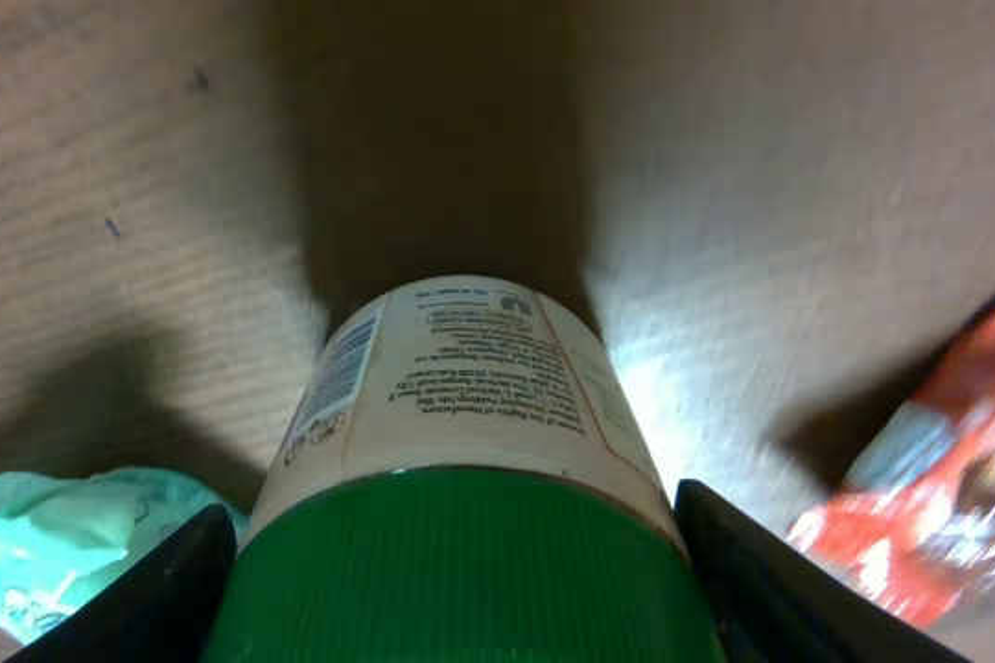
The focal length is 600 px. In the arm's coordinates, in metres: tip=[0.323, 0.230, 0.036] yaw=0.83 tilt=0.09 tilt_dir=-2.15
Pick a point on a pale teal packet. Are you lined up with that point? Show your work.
Pale teal packet: at (48, 536)
Going straight down, the gripper lands at: (458, 392)
Gap right in the picture ~ -0.079 m
Gap up in the picture ~ -0.016 m
Picture right, in the arm's axes = (cos(yaw), sin(yaw)) = (cos(0.83), sin(0.83)) = (0.675, 0.738)
Picture up, in the arm's axes = (-sin(yaw), cos(yaw)) = (-0.738, 0.675)
Move = gap right * picture right + gap up * picture up = -0.079 * (0.675, 0.738) + (-0.016) * (-0.738, 0.675) = (-0.042, -0.069) m
Target = tip + move = (0.323, 0.230) + (-0.042, -0.069) = (0.281, 0.161) m
Length of the move = sqrt((-0.042)**2 + (-0.069)**2) = 0.081 m
Lined up (within 0.02 m)? 0.081 >= 0.02, so no
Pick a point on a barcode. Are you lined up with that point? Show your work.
Barcode: at (339, 376)
Going straight down, the gripper lands at: (458, 392)
Gap right in the picture ~ -0.017 m
Gap up in the picture ~ 0.024 m
Picture right, in the arm's axes = (cos(yaw), sin(yaw)) = (cos(0.83), sin(0.83)) = (0.675, 0.738)
Picture up, in the arm's axes = (-sin(yaw), cos(yaw)) = (-0.738, 0.675)
Move = gap right * picture right + gap up * picture up = -0.017 * (0.675, 0.738) + 0.024 * (-0.738, 0.675) = (-0.029, 0.004) m
Target = tip + move = (0.323, 0.230) + (-0.029, 0.004) = (0.294, 0.234) m
Length of the move = sqrt((-0.029)**2 + 0.004**2) = 0.029 m
Lined up (within 0.02 m)? 0.029 >= 0.02, so no
